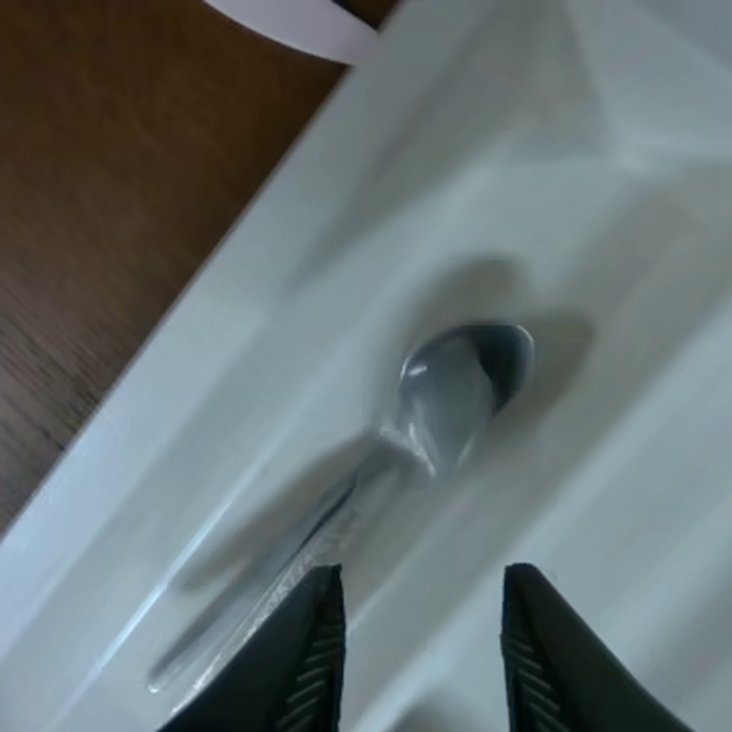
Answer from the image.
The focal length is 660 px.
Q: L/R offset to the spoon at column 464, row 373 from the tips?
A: right by 1.1 cm
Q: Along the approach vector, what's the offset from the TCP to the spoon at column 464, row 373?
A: ~9.6 cm
